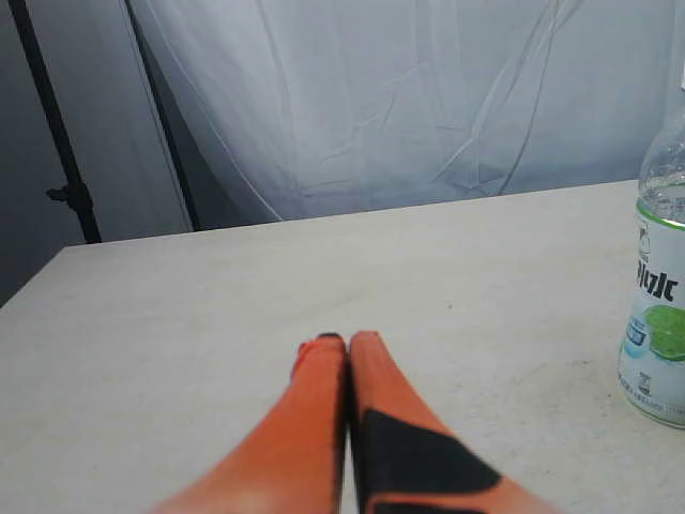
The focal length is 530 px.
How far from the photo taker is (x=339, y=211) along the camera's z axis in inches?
33.26

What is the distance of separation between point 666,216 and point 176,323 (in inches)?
17.23

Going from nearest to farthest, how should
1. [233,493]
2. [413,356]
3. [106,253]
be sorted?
[233,493] → [413,356] → [106,253]

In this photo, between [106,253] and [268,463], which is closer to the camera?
[268,463]

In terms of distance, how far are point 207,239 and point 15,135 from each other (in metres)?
0.47

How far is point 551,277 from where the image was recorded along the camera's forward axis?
1.756 feet

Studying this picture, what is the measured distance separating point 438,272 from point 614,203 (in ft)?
0.91

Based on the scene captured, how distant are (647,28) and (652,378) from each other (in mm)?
571

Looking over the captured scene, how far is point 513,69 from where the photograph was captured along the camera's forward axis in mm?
747

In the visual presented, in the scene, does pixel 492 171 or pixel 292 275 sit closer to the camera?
pixel 292 275

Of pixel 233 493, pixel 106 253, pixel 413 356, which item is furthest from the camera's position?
pixel 106 253

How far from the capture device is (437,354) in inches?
17.57

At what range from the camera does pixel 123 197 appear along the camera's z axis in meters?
0.96

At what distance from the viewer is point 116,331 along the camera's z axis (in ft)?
1.77

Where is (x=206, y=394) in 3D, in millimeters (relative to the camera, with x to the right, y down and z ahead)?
(-111, 133, 437)

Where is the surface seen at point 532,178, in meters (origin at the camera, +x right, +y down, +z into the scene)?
(0.296, -0.085, 0.817)

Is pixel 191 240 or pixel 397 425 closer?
pixel 397 425

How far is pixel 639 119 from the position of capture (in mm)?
775

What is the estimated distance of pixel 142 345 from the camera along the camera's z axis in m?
0.51

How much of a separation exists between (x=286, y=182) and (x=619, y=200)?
46.9cm

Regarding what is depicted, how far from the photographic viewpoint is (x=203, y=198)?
89.9 centimetres

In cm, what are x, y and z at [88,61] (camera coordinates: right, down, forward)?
(-39.5, -26.9, 83.3)

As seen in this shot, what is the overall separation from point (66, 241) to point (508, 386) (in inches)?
35.81
